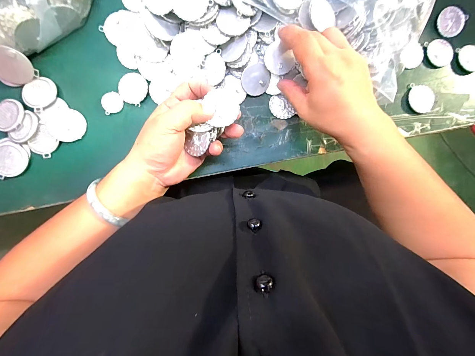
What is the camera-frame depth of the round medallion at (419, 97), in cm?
31.3
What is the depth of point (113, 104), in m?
0.28
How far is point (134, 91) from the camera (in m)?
0.28
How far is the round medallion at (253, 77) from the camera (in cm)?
28.8
